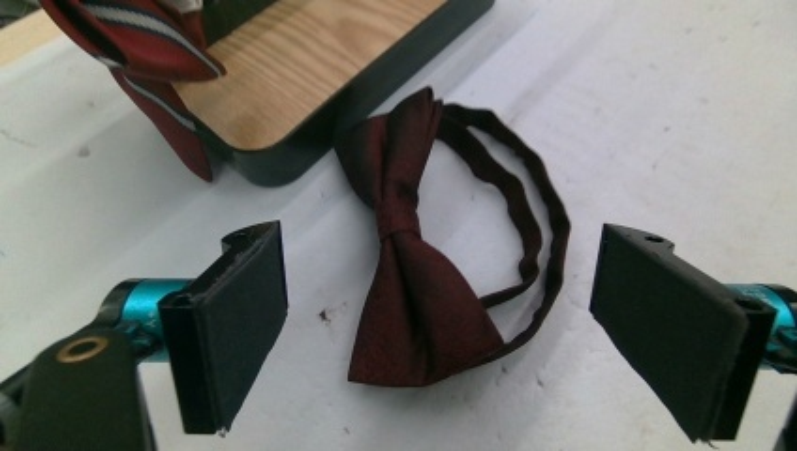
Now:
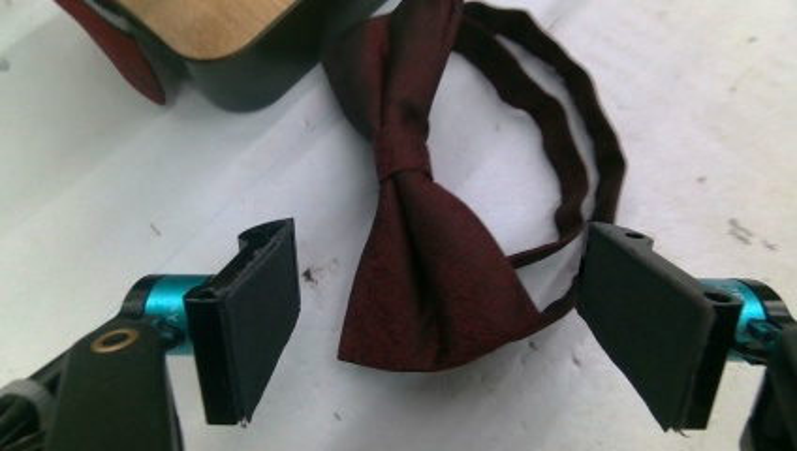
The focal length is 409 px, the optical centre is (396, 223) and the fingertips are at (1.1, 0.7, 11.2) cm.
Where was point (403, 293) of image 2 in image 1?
[399, 325]
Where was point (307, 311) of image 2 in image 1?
[321, 344]
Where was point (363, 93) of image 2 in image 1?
[367, 173]
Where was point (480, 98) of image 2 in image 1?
[458, 175]
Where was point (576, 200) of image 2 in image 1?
[533, 253]
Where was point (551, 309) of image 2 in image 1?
[517, 339]
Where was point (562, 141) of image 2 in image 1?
[521, 208]
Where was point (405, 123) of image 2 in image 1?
[399, 196]
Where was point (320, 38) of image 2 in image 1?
[333, 131]
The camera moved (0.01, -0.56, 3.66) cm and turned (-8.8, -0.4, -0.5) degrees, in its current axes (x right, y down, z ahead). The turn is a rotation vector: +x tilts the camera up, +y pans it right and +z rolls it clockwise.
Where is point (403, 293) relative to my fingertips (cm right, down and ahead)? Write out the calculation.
Same point in image 1: (399, 325)
Lens distortion: small
With the camera's turn undone = (399, 325) rotated by (8.8, 0.4, 0.5) degrees = (401, 260)
Shift in y = 260 - 293 = -33 px
Pixels from centre = 260 - 223 = 37 px
Depth = (focal length × move down - pixels from centre × move ahead) / shift = (409 × (-0.56) - 37 × 3.66) / (-33) = (-229.04 - 135.42) / (-33) = -364.46 / (-33) = 11.0 cm
Right of the camera = (x - centre x) × depth / focal length = (403 - 396) × 11.0 / 409 = 0.2 cm
Down from the camera = (y - centre y) × depth / focal length = (293 - 223) × 11.0 / 409 = 1.9 cm
Offset = (right, down, depth) - fingertips = (0.2, 1.9, 11.0) - (1.1, 0.7, 11.2) = (-0.9, 1.2, -0.2) cm
Between the fingers? maybe
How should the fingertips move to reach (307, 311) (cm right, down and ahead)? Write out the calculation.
Same point in image 1: (321, 344)
Lens distortion: small
With the camera's turn undone = (321, 344) rotated by (8.8, 0.4, 0.5) degrees = (326, 277)
Shift in y = 277 - 311 = -34 px
Pixels from centre = 277 - 223 = 54 px
Depth = (focal length × move down - pixels from centre × move ahead) / shift = (409 × (-0.56) - 54 × 3.66) / (-34) = (-229.04 - 197.64) / (-34) = -426.68 / (-34) = 12.5 cm
Right of the camera = (x - centre x) × depth / focal length = (307 - 396) × 12.5 / 409 = -2.7 cm
Down from the camera = (y - centre y) × depth / focal length = (311 - 223) × 12.5 / 409 = 2.7 cm
Offset = (right, down, depth) - fingertips = (-2.7, 2.7, 12.5) - (1.1, 0.7, 11.2) = (-3.8, 2.0, 1.3) cm
Between the fingers? no
